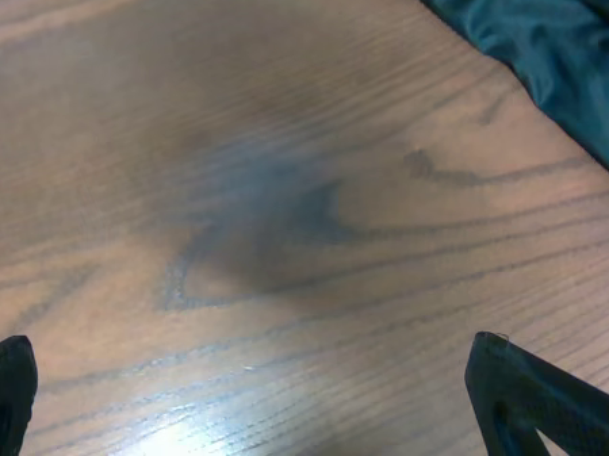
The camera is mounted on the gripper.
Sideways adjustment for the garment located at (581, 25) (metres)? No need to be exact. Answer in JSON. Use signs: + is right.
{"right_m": 0.20}
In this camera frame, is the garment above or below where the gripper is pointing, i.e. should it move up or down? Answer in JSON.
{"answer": "up"}
